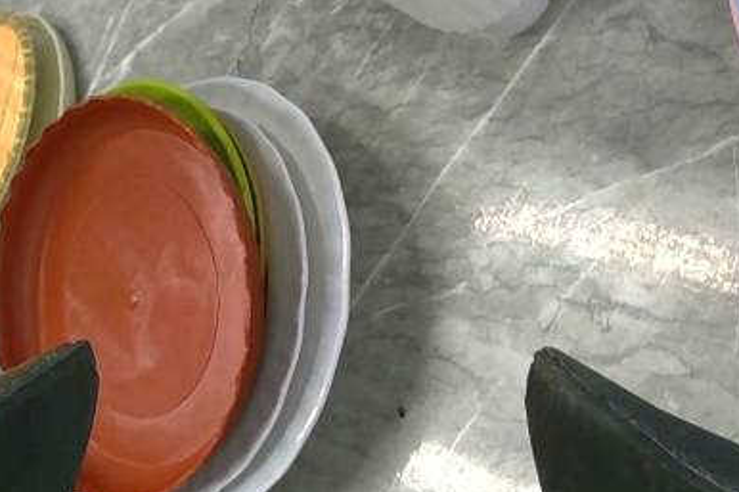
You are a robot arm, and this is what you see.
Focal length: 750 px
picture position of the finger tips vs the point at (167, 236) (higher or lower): Lower.
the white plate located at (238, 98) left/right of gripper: Left.
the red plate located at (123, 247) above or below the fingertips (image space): Above.
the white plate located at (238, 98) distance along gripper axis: 19.3 centimeters.
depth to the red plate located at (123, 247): 33.9 centimeters.
